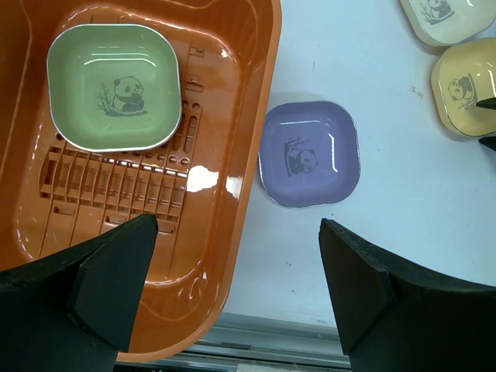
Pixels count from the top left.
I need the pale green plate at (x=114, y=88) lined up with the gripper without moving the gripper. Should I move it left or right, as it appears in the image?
right

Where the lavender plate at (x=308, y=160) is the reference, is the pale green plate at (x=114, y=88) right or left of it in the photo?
left

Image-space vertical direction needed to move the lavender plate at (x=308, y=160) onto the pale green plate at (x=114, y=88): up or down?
up

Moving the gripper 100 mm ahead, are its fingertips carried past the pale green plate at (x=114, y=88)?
No.

